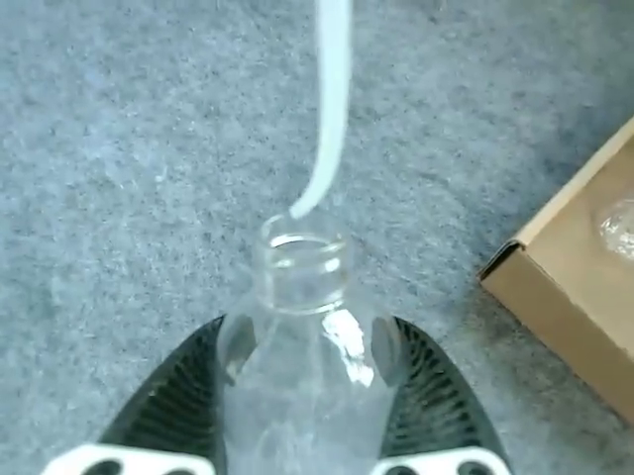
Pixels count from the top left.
[request] From the camera, how far is point (55, 213) (inches)? Leave out the unit.
[reply] 8
[request] Please determine how far apart point (476, 199) and point (305, 142) are. Measure in inches. Leave out the unit.
[reply] 4
[request] I'd like the distance from the camera to point (458, 175). Measure in inches. Leave out the unit.
[reply] 9
[request] How far does point (51, 73) lie from the point of view of this shot (inches)? Leave out the unit.
[reply] 9
[request] How far off is point (600, 136) from whoever took this picture (inches)? Leave out the unit.
[reply] 9
[request] what is distance of point (305, 142) to the camera
Measure in inches. Leave out the unit.
[reply] 9
[request] Camera-to-point (65, 89) range (inches)? Leave out the unit.
[reply] 9
